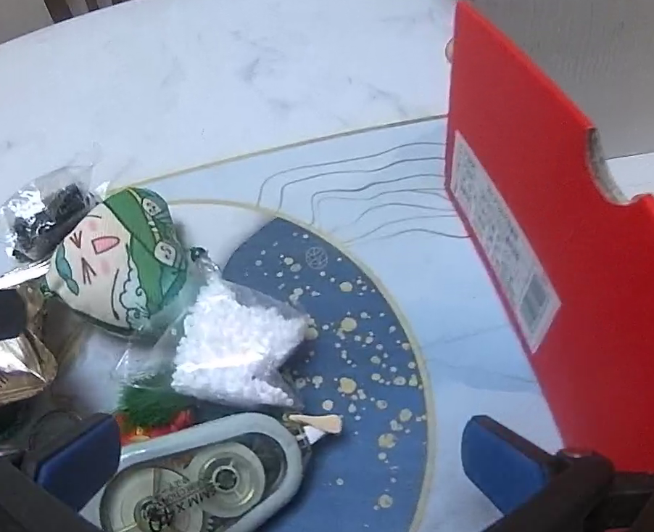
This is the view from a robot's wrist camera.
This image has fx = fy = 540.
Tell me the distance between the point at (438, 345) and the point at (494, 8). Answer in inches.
around 5.7 inches
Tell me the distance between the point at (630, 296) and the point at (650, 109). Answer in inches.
around 7.5 inches
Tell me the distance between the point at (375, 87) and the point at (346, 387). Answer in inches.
around 8.4 inches
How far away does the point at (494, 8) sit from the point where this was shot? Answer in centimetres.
around 20.3 centimetres
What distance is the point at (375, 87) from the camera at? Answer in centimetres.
around 34.4 centimetres
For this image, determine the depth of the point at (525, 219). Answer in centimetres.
around 19.5 centimetres
